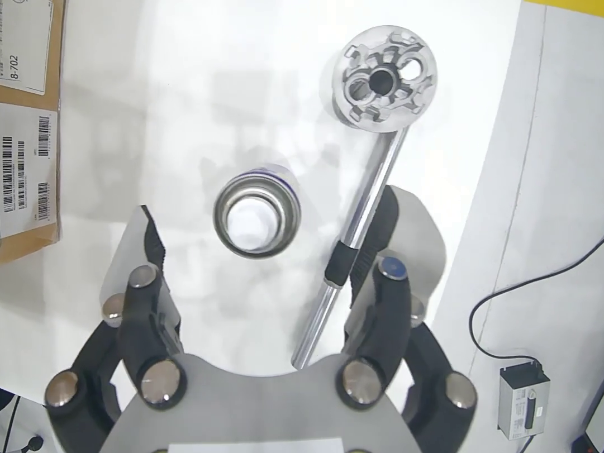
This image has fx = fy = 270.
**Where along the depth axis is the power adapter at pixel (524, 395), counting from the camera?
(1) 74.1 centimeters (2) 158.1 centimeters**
(1) 74.1 centimeters

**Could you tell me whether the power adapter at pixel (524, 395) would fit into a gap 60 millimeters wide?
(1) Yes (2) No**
(2) No

